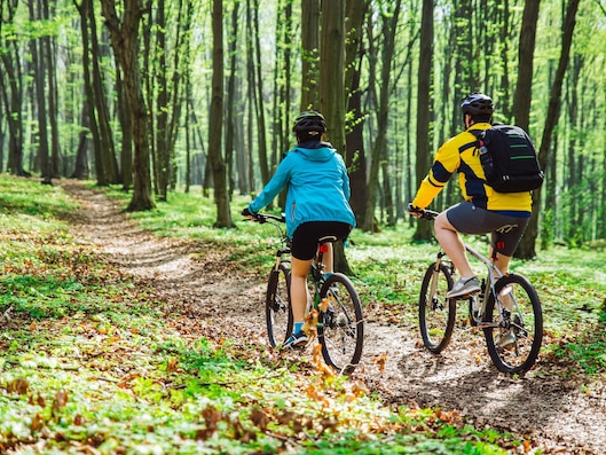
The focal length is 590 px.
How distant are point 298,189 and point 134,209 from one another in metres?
16.5

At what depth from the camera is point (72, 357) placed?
4.99 metres

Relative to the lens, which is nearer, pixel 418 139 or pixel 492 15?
pixel 418 139

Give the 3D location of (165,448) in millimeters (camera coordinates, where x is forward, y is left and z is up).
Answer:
(3013, 694, -1117)

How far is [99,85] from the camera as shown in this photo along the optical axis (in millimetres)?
28078

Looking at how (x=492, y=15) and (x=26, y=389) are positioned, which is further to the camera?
(x=492, y=15)

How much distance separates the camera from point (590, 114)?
46.8 meters

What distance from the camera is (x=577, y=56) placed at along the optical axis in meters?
34.4

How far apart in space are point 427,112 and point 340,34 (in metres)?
8.22

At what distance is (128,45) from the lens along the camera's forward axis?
761 inches

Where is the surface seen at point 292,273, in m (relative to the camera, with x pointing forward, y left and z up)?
(5.57, 0.10, -0.43)

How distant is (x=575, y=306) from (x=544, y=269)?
4.69 metres

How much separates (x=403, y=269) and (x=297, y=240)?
6.59 m

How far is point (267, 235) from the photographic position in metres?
16.6

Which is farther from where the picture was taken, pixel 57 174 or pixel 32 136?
pixel 32 136

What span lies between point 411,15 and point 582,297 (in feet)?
61.5

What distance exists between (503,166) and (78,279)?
6.76m

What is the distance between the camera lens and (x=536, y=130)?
3925cm

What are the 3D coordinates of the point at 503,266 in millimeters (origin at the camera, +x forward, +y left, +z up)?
(5806, -1979, -385)

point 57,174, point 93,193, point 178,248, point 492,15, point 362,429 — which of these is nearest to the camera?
point 362,429

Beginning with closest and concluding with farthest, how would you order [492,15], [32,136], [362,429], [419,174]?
1. [362,429]
2. [419,174]
3. [492,15]
4. [32,136]

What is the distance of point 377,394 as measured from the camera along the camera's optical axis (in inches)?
192

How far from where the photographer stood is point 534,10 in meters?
13.6
